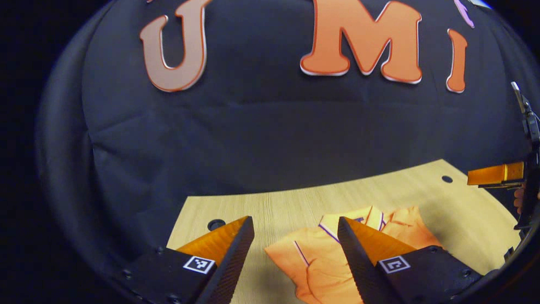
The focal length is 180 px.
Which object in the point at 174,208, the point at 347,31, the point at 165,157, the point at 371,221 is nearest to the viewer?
the point at 347,31

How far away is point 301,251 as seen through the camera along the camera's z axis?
33.1 cm

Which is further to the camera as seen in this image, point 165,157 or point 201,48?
point 165,157

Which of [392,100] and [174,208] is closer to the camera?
[392,100]

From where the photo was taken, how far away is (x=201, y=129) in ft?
1.41

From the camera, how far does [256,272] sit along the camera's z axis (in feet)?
0.96

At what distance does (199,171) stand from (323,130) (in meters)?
0.39

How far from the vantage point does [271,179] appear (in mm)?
541

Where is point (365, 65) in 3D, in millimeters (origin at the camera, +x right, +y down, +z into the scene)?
(228, -244, 333)

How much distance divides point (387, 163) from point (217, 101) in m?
0.61

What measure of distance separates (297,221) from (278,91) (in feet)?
1.24

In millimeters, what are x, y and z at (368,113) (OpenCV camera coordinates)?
(265, -119, 410)

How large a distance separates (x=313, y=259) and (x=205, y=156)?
408 millimetres

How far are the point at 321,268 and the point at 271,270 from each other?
4.14 inches

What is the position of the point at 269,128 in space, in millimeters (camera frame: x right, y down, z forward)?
(-3, -68, 438)

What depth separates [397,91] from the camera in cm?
37.1

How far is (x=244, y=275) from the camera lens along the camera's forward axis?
0.29 meters

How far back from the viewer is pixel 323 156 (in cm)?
50.0

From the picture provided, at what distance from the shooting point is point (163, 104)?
38.6 cm

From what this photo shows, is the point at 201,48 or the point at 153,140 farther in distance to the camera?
the point at 153,140

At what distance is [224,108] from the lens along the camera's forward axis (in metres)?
0.40

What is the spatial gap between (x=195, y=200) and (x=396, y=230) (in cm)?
62.4

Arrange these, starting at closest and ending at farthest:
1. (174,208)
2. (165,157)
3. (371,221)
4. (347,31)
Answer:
1. (347,31)
2. (371,221)
3. (165,157)
4. (174,208)
